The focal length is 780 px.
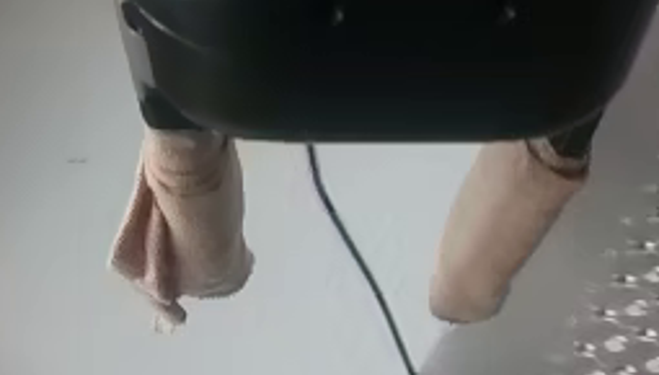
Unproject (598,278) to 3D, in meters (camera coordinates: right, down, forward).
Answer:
(0.134, 0.045, 0.395)

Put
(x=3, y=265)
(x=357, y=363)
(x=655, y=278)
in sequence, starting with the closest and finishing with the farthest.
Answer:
(x=655, y=278) → (x=357, y=363) → (x=3, y=265)

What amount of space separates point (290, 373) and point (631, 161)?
2.672ft

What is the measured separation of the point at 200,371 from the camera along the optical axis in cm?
118.1

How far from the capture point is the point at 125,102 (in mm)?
1430

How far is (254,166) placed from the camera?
4.269 feet

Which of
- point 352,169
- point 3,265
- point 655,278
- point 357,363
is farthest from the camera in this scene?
point 3,265

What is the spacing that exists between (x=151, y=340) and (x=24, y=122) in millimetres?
528

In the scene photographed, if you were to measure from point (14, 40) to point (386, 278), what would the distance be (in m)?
0.928

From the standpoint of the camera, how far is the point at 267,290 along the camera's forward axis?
3.960 ft

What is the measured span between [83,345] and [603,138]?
1.018m

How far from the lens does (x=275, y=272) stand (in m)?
1.216

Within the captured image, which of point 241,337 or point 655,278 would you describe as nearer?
point 655,278

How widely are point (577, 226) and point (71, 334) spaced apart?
1.032 m

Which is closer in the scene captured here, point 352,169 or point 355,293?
point 355,293

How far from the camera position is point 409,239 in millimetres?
1185

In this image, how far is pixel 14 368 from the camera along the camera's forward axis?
1254mm

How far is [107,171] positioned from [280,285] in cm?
40.1

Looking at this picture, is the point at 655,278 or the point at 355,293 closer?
the point at 655,278

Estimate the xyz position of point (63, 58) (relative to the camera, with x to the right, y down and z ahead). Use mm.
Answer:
(-516, -250, 1517)

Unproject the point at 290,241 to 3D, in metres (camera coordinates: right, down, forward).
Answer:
(-0.061, 0.085, 1.229)

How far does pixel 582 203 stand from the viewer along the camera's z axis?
0.414 m

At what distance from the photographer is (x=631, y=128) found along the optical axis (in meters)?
0.424
